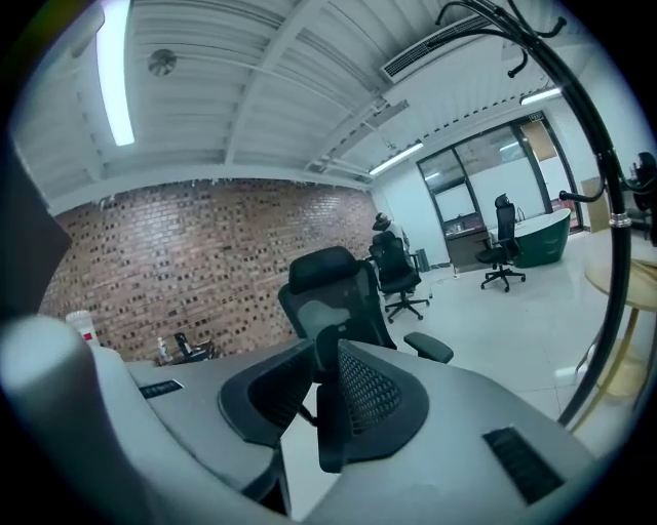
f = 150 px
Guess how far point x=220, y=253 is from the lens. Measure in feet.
6.3
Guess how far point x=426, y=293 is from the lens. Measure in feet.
9.8
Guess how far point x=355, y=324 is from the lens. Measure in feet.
3.0
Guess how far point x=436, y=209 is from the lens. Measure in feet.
13.7
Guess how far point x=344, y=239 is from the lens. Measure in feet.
12.3
